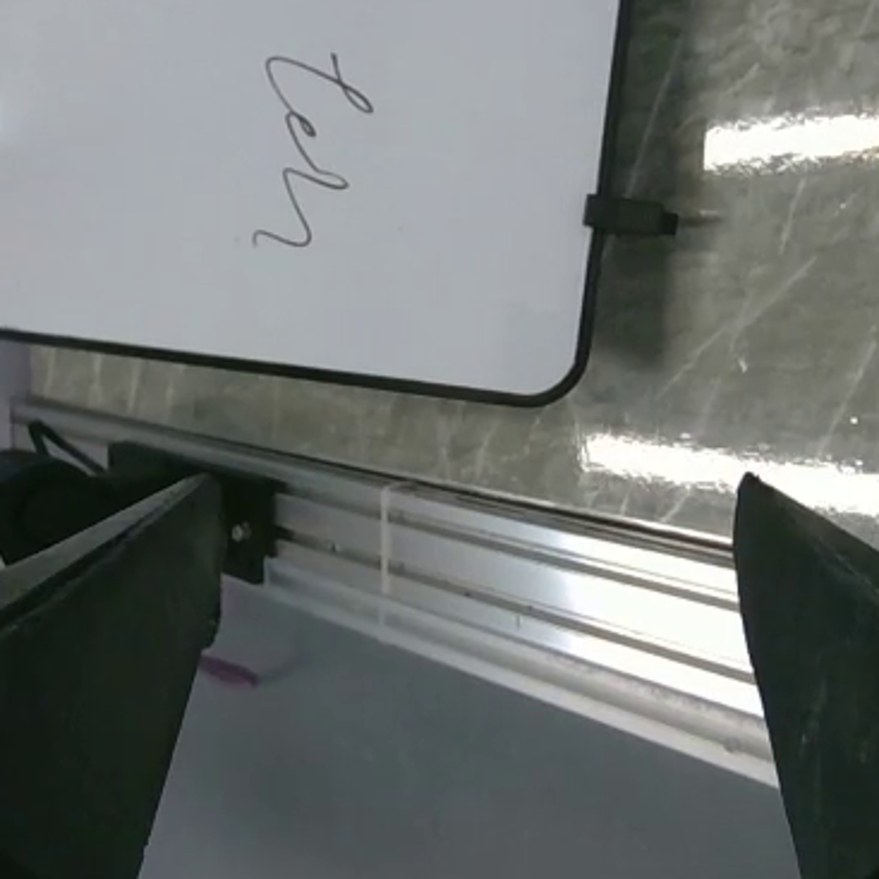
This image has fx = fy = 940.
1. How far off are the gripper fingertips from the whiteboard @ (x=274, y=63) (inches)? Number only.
12
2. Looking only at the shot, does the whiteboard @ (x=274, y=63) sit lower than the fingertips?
no
